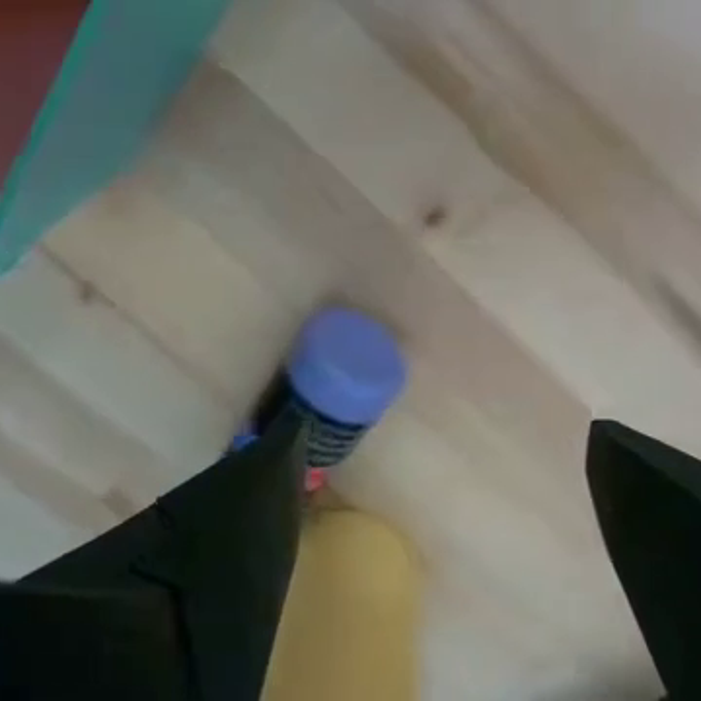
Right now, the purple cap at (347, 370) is seven centimetres from the gripper tips.
